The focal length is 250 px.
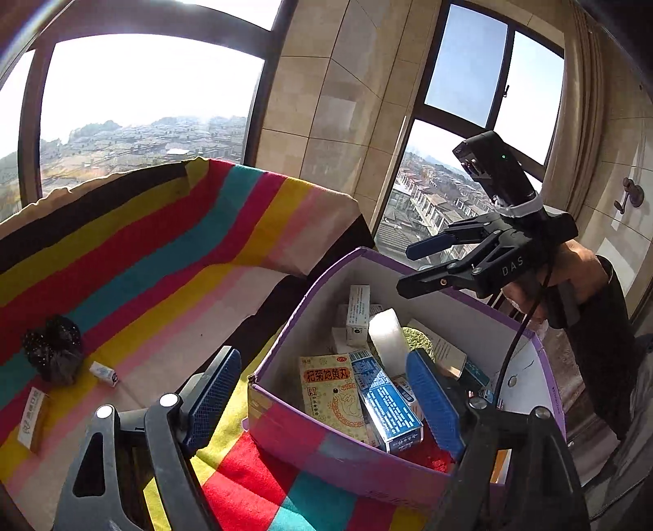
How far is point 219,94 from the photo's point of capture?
57.1 cm

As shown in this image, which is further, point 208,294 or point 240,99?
point 240,99

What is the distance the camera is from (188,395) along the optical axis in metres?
0.070

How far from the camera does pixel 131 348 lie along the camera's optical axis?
0.232 m

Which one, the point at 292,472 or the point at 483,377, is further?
the point at 483,377

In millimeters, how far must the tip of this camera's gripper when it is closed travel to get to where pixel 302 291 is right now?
265

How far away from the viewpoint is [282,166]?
2.704ft

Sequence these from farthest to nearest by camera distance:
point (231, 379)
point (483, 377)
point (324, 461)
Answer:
point (483, 377), point (324, 461), point (231, 379)

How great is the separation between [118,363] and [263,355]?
0.187 meters

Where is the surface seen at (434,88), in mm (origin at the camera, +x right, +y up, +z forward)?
(653, 1109, 1079)

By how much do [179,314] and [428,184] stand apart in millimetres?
1470

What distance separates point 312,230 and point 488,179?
0.919 feet

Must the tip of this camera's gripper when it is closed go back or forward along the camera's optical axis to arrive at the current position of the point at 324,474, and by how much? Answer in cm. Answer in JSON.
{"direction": "forward", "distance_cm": 3.6}

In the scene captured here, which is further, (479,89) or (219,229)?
(479,89)

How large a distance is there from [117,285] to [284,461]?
34.1 cm

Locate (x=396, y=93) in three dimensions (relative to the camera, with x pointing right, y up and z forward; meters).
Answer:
(0.399, 0.996, 1.070)

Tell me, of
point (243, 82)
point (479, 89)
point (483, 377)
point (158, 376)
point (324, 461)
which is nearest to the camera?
point (324, 461)

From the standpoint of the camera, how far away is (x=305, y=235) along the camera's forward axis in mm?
404

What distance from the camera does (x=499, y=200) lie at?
0.173 m

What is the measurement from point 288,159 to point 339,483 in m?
0.882

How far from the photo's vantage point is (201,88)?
504mm

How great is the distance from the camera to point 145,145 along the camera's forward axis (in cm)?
46.6

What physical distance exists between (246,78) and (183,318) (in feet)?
2.545

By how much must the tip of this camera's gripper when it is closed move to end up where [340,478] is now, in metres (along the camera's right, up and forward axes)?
(0.014, -0.135, 0.028)

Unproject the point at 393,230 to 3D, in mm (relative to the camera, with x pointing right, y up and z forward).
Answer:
(446, 291, 1552)

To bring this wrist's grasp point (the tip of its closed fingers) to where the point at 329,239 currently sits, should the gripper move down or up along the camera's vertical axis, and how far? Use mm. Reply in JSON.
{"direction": "up", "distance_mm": 91}

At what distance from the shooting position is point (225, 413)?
0.213 meters
